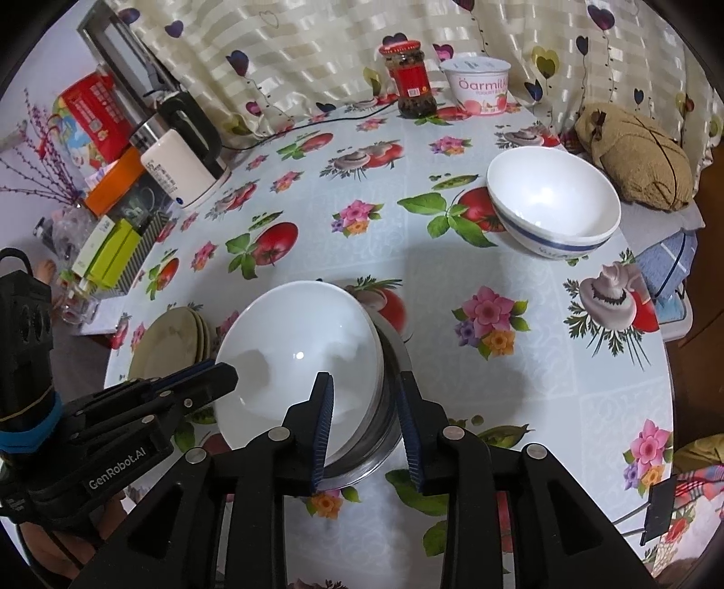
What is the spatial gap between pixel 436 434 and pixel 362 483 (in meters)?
0.12

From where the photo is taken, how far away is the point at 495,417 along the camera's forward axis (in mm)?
156

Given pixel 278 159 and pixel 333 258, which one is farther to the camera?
pixel 278 159

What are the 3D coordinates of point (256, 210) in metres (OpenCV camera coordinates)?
(-0.154, -0.143, 0.372)

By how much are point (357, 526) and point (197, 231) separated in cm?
49.0

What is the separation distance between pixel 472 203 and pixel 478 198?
11mm

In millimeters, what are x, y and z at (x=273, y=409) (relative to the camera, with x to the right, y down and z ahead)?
(-56, 65, 164)

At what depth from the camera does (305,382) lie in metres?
0.18

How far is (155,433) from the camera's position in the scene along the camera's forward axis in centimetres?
8.2

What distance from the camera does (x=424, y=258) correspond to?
0.23m

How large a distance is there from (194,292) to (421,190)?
31.7 cm

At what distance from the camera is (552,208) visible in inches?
7.85

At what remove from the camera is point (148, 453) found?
75 mm

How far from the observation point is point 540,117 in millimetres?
384

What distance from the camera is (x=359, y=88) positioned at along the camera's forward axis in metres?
0.44

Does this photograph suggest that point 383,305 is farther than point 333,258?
No

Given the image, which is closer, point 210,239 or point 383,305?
point 383,305
